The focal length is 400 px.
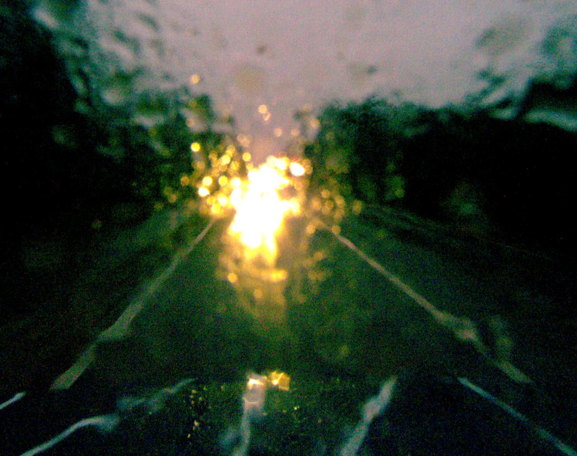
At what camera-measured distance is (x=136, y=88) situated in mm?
27236

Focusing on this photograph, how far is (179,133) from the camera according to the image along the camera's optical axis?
235 ft

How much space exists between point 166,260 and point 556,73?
61035 mm

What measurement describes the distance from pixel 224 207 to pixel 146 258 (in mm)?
11558

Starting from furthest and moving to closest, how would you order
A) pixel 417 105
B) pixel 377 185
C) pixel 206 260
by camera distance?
pixel 417 105, pixel 377 185, pixel 206 260

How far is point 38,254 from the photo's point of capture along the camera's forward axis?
32.0 ft

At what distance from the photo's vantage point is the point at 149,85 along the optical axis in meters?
27.4

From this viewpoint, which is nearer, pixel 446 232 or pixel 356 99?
pixel 446 232

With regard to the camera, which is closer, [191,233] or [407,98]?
[191,233]

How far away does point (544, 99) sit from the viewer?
27.4 metres

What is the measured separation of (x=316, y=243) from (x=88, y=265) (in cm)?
510

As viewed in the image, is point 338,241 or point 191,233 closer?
point 338,241

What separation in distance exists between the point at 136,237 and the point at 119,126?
59.2 ft

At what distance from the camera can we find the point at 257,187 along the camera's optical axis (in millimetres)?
29500

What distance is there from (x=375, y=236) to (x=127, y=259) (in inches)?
244

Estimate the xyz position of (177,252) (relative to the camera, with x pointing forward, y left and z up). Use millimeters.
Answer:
(9022, 2549, -552)

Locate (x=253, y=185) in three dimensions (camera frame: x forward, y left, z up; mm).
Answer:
(29607, 2661, 3183)

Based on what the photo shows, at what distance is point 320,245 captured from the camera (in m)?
9.21

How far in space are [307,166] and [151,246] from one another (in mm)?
51003

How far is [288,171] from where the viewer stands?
60.6 meters

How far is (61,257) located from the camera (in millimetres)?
9163

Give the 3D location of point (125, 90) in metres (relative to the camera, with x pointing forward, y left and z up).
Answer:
(25.95, 11.36, 9.46)

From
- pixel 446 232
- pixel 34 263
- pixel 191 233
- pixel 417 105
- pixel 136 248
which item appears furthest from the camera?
pixel 417 105
